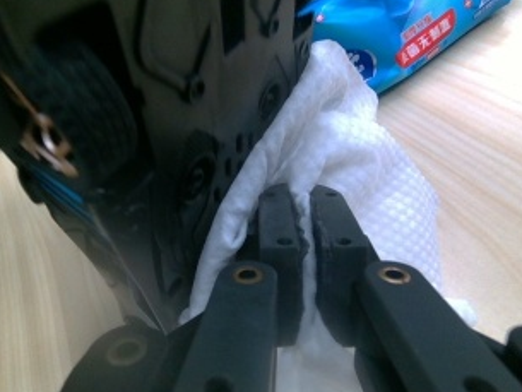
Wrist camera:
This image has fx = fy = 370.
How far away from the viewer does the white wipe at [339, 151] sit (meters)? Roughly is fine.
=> ~0.12 m.
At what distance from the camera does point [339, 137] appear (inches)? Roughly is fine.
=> ~5 in.
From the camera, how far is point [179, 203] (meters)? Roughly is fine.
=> ~0.09 m.
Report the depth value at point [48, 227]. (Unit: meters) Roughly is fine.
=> ~0.27 m.
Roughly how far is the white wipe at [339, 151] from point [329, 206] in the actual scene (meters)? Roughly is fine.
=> ~0.03 m.
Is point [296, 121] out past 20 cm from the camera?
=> Nope.
